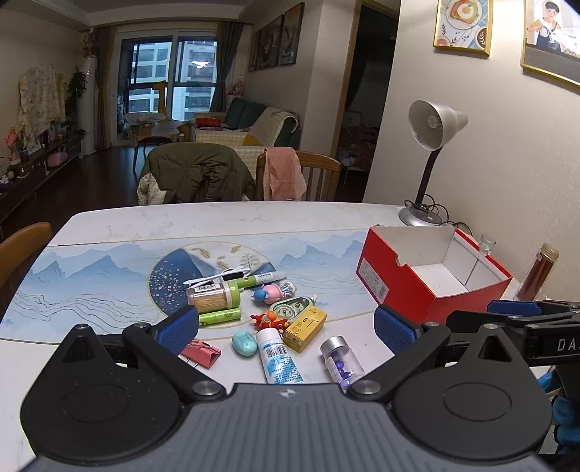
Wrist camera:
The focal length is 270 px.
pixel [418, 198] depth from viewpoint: 87.2 cm
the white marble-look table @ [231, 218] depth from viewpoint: 69.3 cm
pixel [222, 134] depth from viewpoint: 259.5 cm
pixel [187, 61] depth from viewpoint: 387.1 cm
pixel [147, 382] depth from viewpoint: 5.5 cm
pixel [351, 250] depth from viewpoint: 64.4 cm
